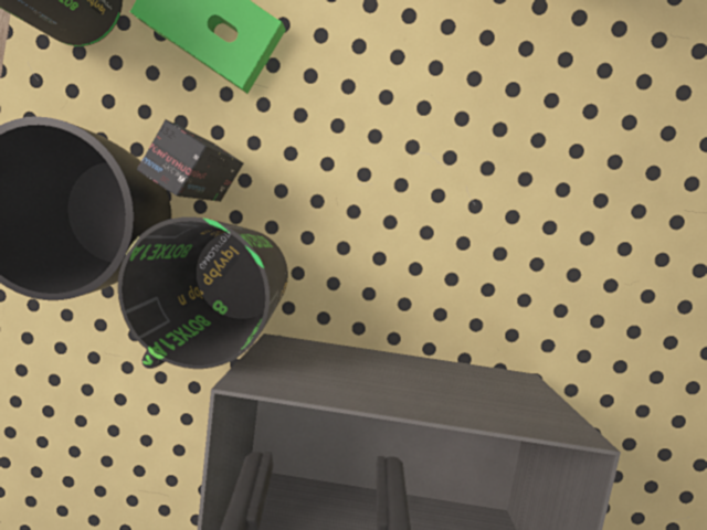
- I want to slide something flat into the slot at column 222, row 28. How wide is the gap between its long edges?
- 13 mm
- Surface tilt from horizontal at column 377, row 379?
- 90 degrees
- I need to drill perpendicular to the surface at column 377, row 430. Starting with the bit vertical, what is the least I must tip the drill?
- 0 degrees
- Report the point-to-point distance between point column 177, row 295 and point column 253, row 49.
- 190 mm
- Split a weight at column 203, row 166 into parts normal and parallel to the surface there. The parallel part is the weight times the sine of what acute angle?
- 90 degrees
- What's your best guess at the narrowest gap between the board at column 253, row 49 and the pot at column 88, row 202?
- 86 mm
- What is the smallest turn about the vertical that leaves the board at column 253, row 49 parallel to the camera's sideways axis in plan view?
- 34 degrees
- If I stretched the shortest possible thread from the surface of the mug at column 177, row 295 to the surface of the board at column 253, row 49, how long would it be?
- 103 mm
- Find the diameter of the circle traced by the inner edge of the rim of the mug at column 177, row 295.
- 87 mm
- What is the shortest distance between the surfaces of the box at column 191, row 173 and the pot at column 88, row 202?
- 8 mm
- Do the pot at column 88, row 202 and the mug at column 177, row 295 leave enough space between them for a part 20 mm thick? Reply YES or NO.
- NO
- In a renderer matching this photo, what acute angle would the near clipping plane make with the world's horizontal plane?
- 7 degrees
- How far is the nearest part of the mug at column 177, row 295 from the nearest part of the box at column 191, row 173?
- 16 mm
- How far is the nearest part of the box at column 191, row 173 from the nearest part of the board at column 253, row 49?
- 46 mm
